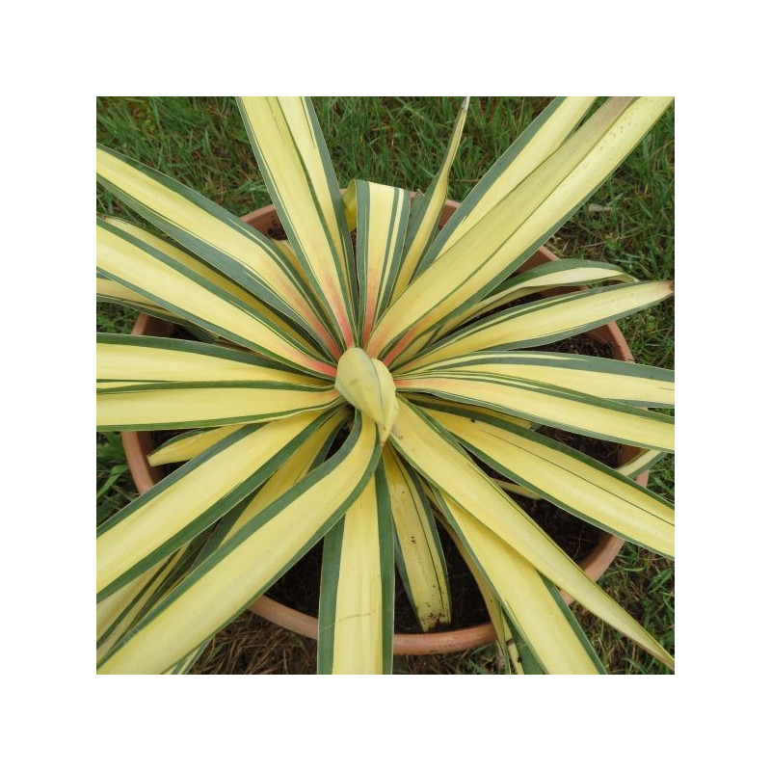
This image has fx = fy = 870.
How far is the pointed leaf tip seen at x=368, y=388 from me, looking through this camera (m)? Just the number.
0.528
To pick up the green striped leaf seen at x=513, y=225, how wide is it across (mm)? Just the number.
53
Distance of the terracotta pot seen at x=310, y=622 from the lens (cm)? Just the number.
61.3
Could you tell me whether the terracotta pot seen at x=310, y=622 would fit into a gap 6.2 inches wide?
No.
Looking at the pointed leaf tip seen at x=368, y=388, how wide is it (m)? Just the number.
0.031
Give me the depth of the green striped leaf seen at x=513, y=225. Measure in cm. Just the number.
57.1
